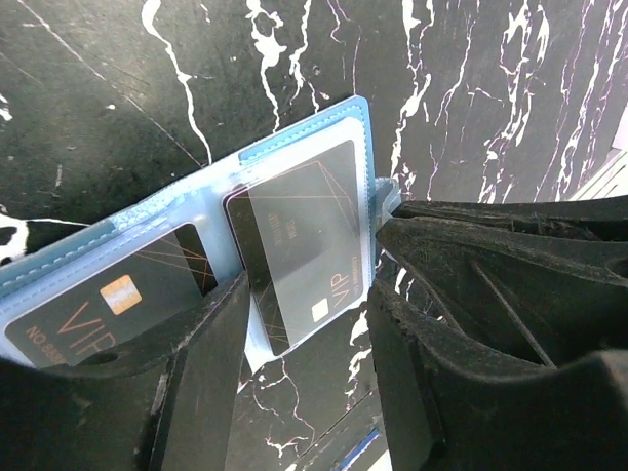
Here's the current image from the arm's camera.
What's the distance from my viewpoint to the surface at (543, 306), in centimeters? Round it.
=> Approx. 13 centimeters.
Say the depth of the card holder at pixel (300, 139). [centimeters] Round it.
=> Approx. 14 centimeters.
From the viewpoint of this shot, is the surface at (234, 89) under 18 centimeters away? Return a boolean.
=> True
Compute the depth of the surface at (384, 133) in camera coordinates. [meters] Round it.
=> Approx. 0.18 meters.
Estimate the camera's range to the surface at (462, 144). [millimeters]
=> Approx. 223 millimeters.
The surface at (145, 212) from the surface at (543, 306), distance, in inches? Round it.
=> Approx. 5 inches.
